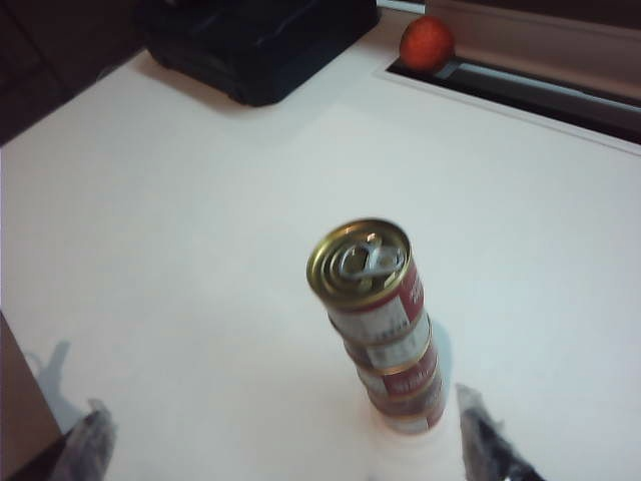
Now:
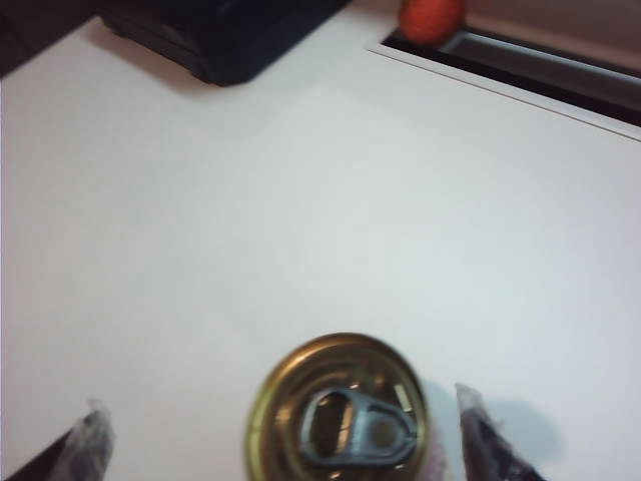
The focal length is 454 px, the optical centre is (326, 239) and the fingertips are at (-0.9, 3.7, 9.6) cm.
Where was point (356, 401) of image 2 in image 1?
[371, 249]
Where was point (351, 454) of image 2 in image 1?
[367, 270]
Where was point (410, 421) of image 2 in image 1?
[400, 254]
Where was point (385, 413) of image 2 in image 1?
[387, 252]
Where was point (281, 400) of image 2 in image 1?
[328, 253]
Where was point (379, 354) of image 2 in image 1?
[384, 230]
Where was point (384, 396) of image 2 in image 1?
[386, 244]
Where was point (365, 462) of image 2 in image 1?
[374, 272]
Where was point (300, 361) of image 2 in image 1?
[341, 233]
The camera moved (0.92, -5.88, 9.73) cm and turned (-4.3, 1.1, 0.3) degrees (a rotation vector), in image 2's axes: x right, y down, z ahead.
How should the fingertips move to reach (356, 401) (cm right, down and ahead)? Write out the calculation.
Match in image 1: (371, 249)
Lens distortion: small
Corrected for the turn = (371, 249) rotated by (4.3, -1.1, -0.3) degrees = (362, 215)
Shift in y = 215 - 401 = -186 px
Pixels from centre = 215 - 239 = -24 px
Depth = (focal length * move down - pixels from centre * move ahead) / shift = (454 * (-5.88) - (-24) * 9.73) / (-186) = (-2669.52 - (-233.52)) / (-186) = -2436 / (-186) = 13.1 cm
Right of the camera = (x - centre x) * depth / focal length = (356 - 326) * 13.1 / 454 = 0.9 cm
Down from the camera = (y - centre y) * depth / focal length = (401 - 239) * 13.1 / 454 = 4.7 cm
Offset = (right, down, depth) - fingertips = (0.9, 4.7, 13.1) - (-0.9, 3.7, 9.6) = (1.8, 1.0, 3.5) cm
Between the fingers? no
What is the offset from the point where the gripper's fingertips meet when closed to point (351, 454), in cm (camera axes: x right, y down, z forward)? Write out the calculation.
Match in image 1: (367, 270)
Lens distortion: small
Corrected for the turn = (367, 270) rotated by (4.3, -1.1, -0.3) degrees = (358, 236)
Shift in y = 236 - 454 = -218 px
Pixels from centre = 236 - 239 = -3 px
Depth = (focal length * move down - pixels from centre * move ahead) / shift = (454 * (-5.88) - (-3) * 9.73) / (-218) = (-2669.52 - (-29.19)) / (-218) = -2640.33 / (-218) = 12.1 cm
Right of the camera = (x - centre x) * depth / focal length = (351 - 326) * 12.1 / 454 = 0.7 cm
Down from the camera = (y - centre y) * depth / focal length = (454 - 239) * 12.1 / 454 = 5.7 cm
Offset = (right, down, depth) - fingertips = (0.7, 5.7, 12.1) - (-0.9, 3.7, 9.6) = (1.6, 2.0, 2.5) cm
Between the fingers? no
